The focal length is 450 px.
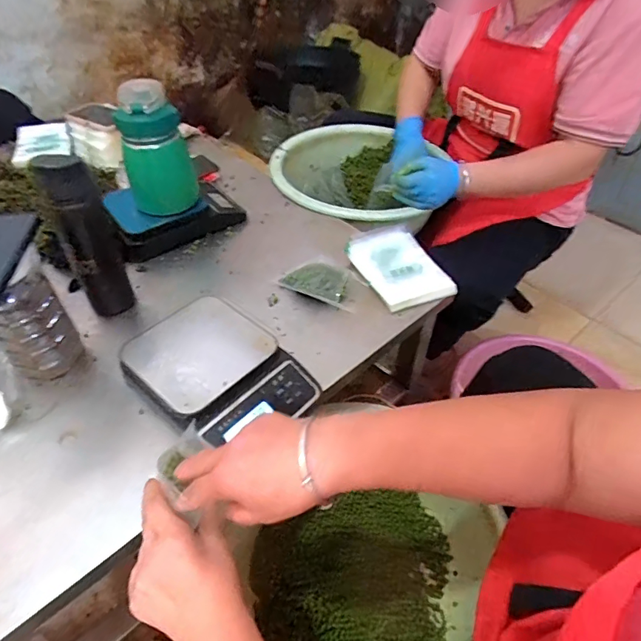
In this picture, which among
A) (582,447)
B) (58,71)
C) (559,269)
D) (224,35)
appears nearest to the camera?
(582,447)

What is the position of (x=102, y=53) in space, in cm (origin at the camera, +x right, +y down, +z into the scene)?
(-85.0, -104.2, 175.9)

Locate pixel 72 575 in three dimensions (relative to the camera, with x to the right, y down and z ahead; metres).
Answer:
(-0.230, 0.237, 0.417)

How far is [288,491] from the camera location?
1.027 feet

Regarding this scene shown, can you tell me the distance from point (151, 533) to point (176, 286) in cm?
42.0

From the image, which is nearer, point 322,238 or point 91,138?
point 322,238

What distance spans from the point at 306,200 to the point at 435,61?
0.479m

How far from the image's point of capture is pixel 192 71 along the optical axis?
2079 millimetres

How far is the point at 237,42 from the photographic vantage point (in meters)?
2.079

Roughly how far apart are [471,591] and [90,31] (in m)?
2.107

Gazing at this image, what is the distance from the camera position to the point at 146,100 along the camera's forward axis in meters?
0.645

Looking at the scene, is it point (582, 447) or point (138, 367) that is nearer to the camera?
point (582, 447)

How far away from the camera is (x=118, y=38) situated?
177.8 centimetres

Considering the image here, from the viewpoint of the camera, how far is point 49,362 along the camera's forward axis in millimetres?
569

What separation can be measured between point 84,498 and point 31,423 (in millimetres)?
129

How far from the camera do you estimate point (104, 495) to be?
1.552ft

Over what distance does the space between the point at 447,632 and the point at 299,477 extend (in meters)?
0.446

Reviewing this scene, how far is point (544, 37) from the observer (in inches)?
33.92

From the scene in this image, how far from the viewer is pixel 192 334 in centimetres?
56.1

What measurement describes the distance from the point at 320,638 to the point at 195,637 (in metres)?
0.292

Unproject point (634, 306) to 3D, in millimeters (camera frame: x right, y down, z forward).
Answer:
(1009, -46, 1449)

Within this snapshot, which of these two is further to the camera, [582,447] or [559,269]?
[559,269]

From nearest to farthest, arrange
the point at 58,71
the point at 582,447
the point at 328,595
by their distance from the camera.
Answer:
the point at 582,447, the point at 328,595, the point at 58,71
